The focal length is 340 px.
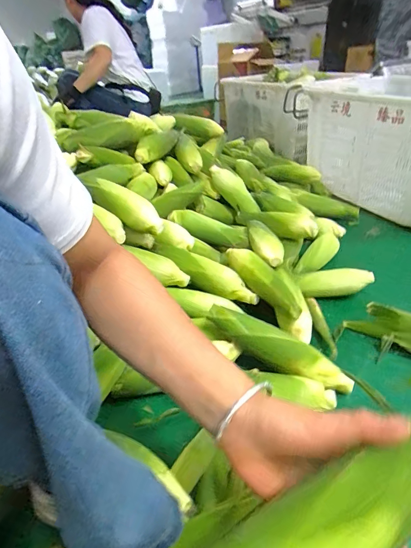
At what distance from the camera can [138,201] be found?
693 mm

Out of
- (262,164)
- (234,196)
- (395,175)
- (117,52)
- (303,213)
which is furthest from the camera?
(117,52)

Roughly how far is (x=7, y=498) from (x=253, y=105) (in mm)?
1722

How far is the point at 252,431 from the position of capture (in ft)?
0.81

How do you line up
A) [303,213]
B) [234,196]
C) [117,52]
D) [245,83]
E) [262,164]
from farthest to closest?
[117,52] > [245,83] > [262,164] > [234,196] > [303,213]

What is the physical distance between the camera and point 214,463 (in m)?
0.43

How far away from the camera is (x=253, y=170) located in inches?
45.15

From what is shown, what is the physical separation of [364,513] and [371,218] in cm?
104.9

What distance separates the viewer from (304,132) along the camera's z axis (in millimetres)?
1380

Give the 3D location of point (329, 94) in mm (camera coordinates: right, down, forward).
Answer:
(420, -608, 1139)

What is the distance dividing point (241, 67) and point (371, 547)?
254.2 centimetres

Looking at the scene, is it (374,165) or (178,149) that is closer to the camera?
(178,149)

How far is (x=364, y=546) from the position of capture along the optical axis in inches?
7.63

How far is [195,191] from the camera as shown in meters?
0.86

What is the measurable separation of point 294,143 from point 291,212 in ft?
2.39

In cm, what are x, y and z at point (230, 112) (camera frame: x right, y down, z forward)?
(13.5, -88.8, 184.0)

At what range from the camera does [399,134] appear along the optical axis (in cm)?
98.6

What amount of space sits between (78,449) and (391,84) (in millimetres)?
1651

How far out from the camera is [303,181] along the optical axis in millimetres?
1253

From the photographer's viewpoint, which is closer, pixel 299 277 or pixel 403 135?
pixel 299 277

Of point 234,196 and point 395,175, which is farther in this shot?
point 395,175

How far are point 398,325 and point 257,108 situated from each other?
1358 mm

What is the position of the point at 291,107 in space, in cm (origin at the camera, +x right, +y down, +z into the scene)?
(35.1, -68.1, 136.9)
